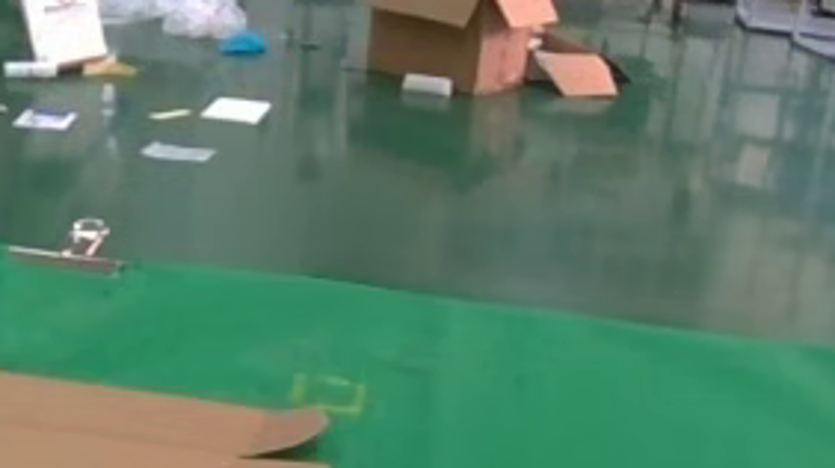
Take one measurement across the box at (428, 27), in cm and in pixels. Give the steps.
Physical size ~ 57.0 cm
Endpoints: (372, 21), (530, 40)
Apparent size = sqrt((530 - 372)**2 + (40 - 21)**2) = 159 px
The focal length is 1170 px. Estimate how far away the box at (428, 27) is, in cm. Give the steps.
Distance from the camera = focal length * physical size / apparent size = 1170 * 57.0 / 159 = 419.4 cm
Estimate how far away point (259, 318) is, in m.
0.697
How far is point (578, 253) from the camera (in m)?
2.873
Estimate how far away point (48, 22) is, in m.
3.764
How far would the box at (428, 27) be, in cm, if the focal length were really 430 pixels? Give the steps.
Distance from the camera = focal length * physical size / apparent size = 430 * 57.0 / 159 = 154.2 cm
